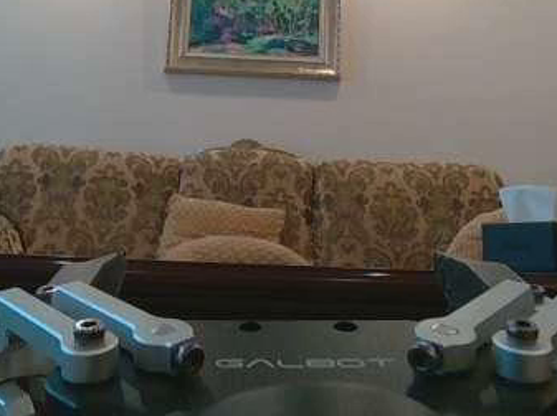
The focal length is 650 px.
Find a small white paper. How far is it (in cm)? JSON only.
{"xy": [528, 202], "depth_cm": 106.2}
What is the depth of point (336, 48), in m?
2.91
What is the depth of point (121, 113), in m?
2.82
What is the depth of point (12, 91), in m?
2.83
